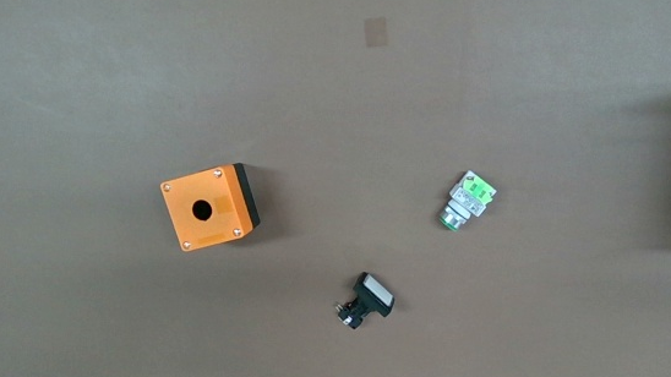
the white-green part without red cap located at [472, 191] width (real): 4.1 cm.
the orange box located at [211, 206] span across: 8.6 cm.
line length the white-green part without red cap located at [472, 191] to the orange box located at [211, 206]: 27.5 cm.
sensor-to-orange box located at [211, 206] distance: 49.2 cm.
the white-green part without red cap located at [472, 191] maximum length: 6.3 cm.
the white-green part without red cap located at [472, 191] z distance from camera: 51.0 cm.
